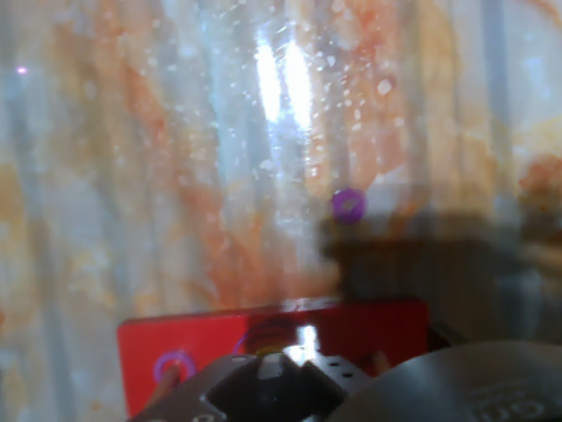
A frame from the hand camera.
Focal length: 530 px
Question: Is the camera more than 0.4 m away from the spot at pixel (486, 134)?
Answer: No

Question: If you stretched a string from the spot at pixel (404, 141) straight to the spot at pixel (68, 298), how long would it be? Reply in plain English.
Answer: Somewhere around 0.218 m.

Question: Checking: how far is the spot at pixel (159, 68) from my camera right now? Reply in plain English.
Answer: Depth: 0.300 m.

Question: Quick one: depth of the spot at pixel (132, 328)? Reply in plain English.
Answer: 0.308 m.

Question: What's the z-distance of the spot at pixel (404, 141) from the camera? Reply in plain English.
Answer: It's about 0.298 m away.

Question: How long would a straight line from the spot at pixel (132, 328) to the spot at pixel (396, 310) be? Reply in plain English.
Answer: They're about 0.152 m apart.

